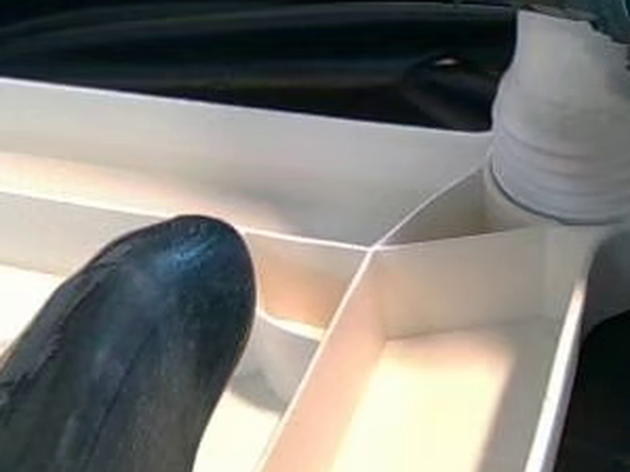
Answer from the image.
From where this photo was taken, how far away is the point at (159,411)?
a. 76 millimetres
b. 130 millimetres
a
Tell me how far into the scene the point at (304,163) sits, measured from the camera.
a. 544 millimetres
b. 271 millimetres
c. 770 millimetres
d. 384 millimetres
b
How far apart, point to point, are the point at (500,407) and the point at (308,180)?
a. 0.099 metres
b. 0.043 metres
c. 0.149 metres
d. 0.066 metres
a
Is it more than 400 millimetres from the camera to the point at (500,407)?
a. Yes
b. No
b
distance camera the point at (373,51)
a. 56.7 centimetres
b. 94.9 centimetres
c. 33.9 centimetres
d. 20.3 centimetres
c
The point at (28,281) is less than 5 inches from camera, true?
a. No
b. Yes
a
